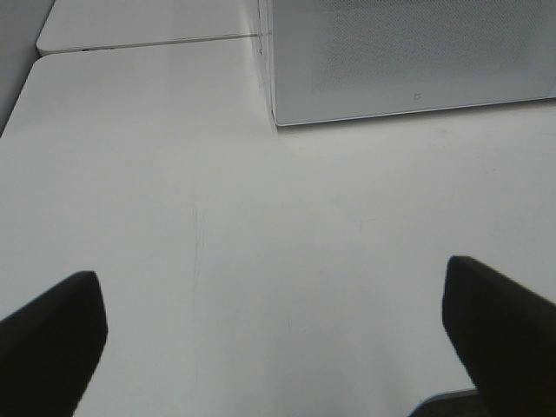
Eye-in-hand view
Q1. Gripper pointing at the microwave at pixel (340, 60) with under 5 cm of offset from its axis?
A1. No.

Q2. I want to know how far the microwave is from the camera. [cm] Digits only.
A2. 44.5

